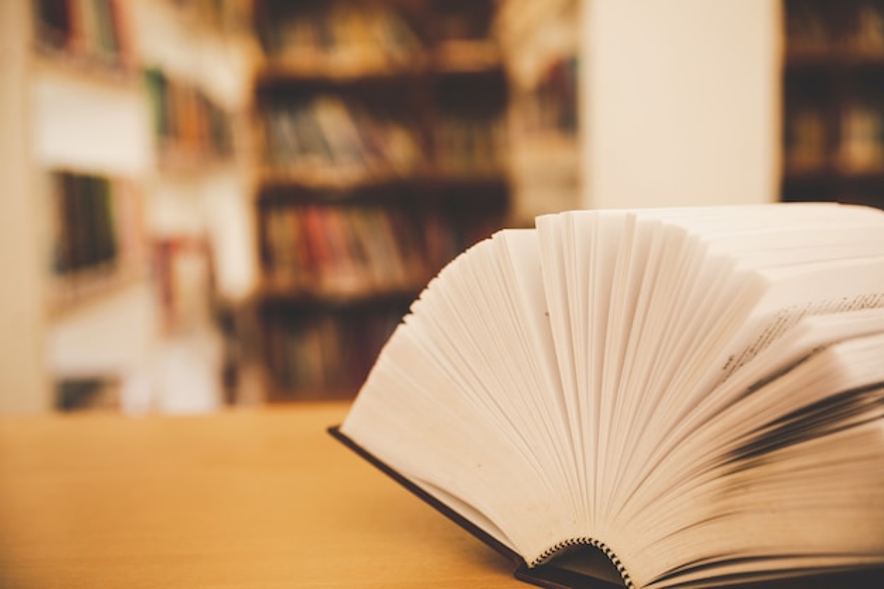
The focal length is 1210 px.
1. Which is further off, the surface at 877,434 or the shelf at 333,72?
The shelf at 333,72
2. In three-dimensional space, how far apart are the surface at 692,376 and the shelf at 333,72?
~2.65m
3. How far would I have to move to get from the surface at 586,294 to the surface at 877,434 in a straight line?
~0.48m
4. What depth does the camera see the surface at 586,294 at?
~1.89m
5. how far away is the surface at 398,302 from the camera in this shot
~4.36m
